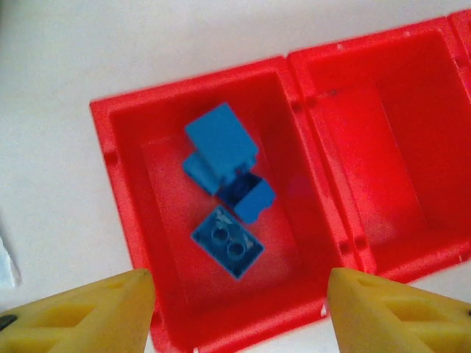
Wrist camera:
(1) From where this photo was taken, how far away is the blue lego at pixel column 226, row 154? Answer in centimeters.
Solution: 17.8 cm
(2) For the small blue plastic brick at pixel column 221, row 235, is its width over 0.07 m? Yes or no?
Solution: no
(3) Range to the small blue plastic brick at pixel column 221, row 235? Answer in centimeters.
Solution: 21.4 cm
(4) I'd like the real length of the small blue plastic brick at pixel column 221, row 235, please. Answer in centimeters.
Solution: 4.7 cm
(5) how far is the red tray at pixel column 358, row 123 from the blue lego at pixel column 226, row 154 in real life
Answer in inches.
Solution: 5.7 in
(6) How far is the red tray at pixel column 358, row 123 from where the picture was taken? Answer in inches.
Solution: 10.2 in
